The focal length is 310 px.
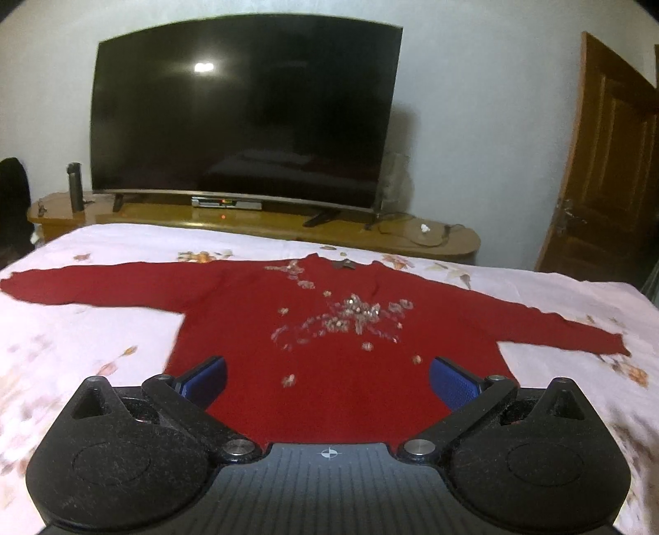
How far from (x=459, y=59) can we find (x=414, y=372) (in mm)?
1341

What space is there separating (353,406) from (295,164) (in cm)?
89.4

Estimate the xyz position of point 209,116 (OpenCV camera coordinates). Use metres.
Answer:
(-0.423, -0.586, 0.896)

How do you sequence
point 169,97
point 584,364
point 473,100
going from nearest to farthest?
point 584,364
point 169,97
point 473,100

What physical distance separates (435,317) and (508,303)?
0.659 ft

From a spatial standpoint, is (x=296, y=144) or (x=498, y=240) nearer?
(x=296, y=144)

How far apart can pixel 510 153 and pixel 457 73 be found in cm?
44.7

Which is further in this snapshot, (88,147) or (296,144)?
(88,147)

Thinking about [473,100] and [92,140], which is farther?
[473,100]

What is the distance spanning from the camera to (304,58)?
0.805 m

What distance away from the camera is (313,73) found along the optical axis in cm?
83.3

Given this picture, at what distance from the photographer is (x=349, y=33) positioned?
756mm

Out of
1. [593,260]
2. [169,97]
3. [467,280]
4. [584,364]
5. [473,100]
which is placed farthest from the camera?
[593,260]

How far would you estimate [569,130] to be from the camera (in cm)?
106.9

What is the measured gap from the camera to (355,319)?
42.8 centimetres

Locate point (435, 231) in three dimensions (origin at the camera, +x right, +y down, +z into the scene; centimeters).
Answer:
(41.1, -21.4, 116.2)

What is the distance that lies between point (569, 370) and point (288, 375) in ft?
1.428

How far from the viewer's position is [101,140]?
89.7cm

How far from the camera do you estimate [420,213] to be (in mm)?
1340

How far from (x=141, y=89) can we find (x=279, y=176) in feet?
2.199

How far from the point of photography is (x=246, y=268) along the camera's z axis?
0.510 meters

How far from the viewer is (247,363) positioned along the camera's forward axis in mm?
319

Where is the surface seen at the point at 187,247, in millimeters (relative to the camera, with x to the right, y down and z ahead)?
(-280, -73, 553)
